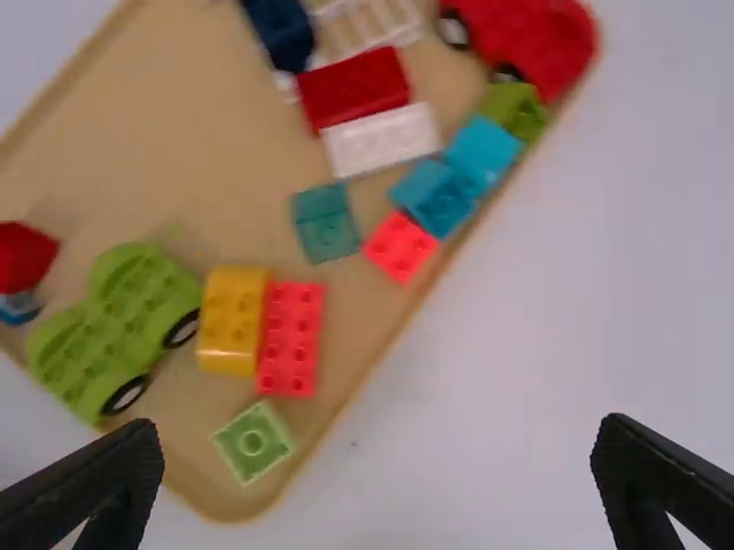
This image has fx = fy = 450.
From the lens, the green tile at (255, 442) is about 24 centimeters away.
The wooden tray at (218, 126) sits 28 centimeters from the camera.
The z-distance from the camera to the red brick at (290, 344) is 25 centimeters.
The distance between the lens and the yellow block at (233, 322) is 25 centimeters.
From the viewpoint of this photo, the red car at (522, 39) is 26 centimeters away.
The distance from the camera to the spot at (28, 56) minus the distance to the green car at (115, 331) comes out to 5 centimeters.
